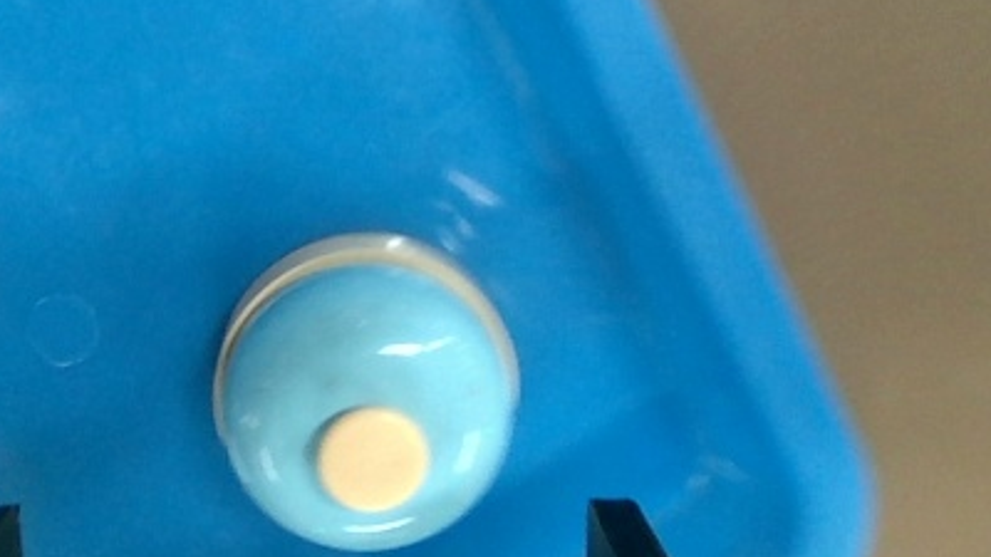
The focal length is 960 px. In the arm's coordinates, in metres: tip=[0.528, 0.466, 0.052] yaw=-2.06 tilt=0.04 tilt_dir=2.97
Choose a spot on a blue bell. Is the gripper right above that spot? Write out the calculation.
Blue bell: pixel (362, 424)
Spot straight below the gripper: (307, 476)
Offset right in the image ≈ 0.011 m
Offset up in the image ≈ 0.011 m
Image right, in the arm's axes = (cos(yaw), sin(yaw)) = (cos(-2.06), sin(-2.06)) = (-0.470, -0.883)
Image up, in the arm's axes = (-sin(yaw), cos(yaw)) = (0.883, -0.470)
Move = offset right × image right + offset up × image up = 0.011 × (-0.470, -0.883) + 0.011 × (0.883, -0.470) = (0.005, -0.015) m
New position = tip + move = (0.528, 0.466) + (0.005, -0.015) = (0.533, 0.451) m
Length of the move = √(0.005² + (-0.015)²) = 0.016 m
Lined up (within 0.02 m)? 0.016 < 0.02, so yes
